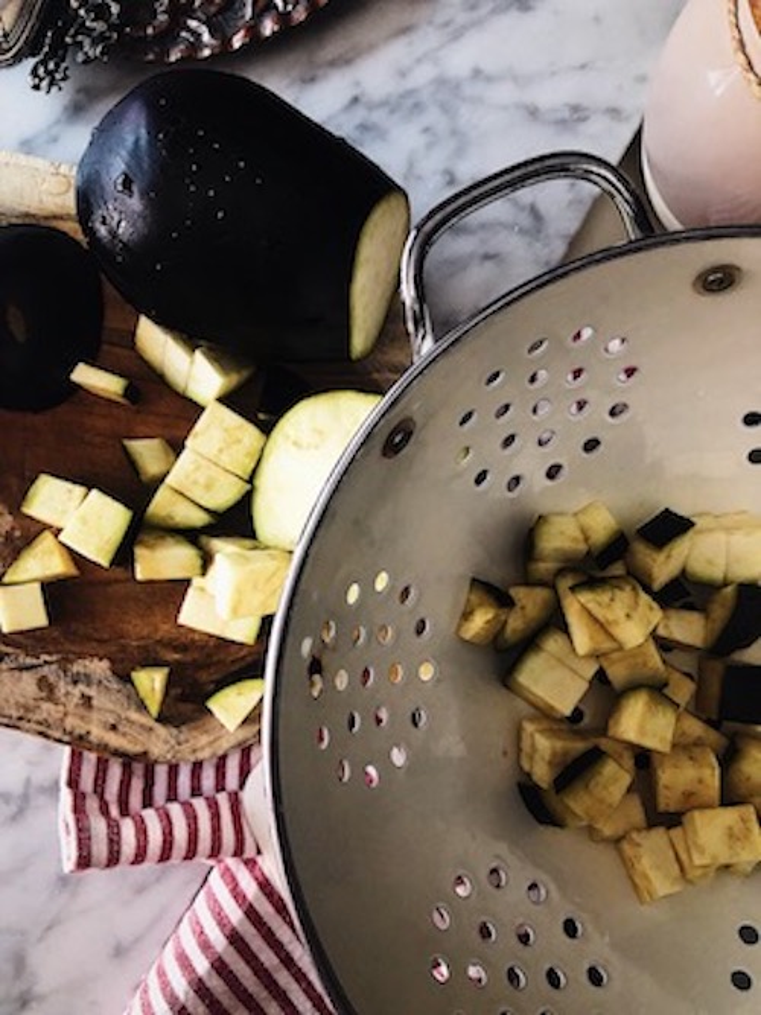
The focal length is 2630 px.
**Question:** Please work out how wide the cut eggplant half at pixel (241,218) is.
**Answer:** About 9.4 cm.

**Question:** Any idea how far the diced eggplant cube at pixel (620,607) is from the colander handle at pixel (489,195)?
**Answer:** Looks like 15.7 cm.

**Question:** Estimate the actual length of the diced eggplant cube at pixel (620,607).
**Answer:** It comes to about 3.1 cm.

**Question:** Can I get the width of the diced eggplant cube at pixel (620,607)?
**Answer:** Something like 2.0 cm.

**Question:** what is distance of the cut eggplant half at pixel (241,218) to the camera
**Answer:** 99.9 cm or so.

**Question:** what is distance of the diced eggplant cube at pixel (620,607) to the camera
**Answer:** Depth: 95.4 cm.

